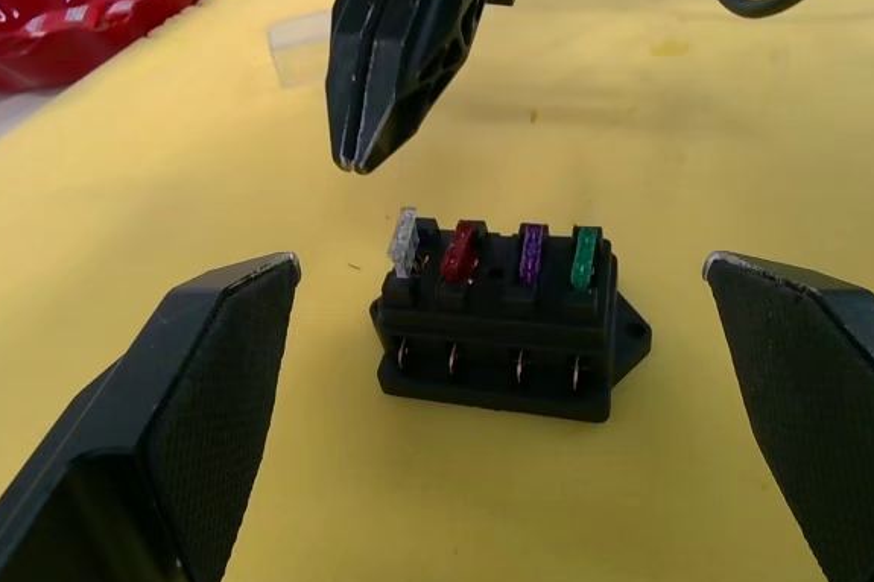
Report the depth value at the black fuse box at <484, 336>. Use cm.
Around 15.7 cm.
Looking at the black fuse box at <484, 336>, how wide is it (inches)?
Just about 2.0 in.
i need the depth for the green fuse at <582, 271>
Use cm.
Estimated at 15.0 cm.
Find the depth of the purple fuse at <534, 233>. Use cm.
About 16.0 cm from the camera.
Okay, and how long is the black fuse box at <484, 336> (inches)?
I make the black fuse box at <484, 336> about 3.0 in.
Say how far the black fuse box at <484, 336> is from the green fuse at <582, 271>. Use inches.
I get 1.2 in.
